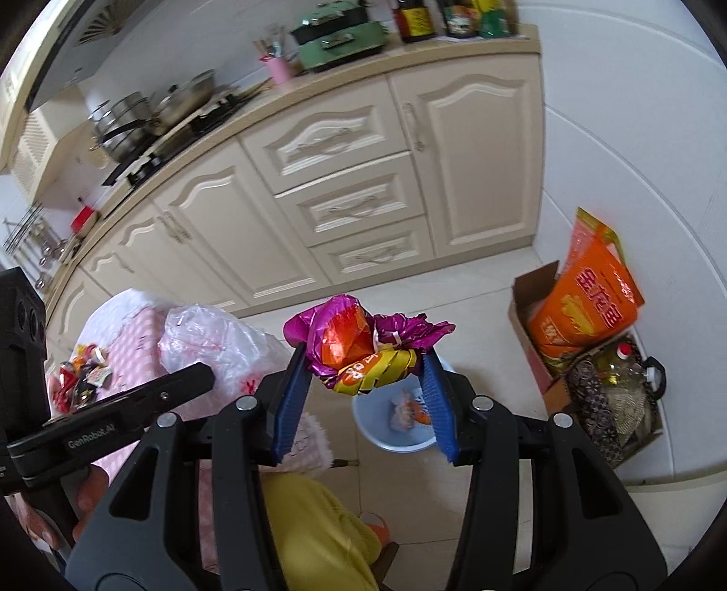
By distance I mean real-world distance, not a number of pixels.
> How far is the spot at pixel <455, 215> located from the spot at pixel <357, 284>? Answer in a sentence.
The distance of the spot at pixel <455, 215> from the spot at pixel <357, 284> is about 46.5 cm.
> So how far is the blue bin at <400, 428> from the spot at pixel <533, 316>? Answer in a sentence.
The real-world distance between the blue bin at <400, 428> and the spot at pixel <533, 316> is approximately 51.5 cm.
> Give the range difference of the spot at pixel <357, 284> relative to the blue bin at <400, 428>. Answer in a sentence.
The additional distance from the camera to the spot at pixel <357, 284>, beyond the blue bin at <400, 428>, is 37.3 cm.
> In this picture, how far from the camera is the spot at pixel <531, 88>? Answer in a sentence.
The range from the camera to the spot at pixel <531, 88> is 51.1 cm.
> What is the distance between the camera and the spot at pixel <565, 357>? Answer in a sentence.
From where the picture was taken, the spot at pixel <565, 357> is about 62.1 cm away.
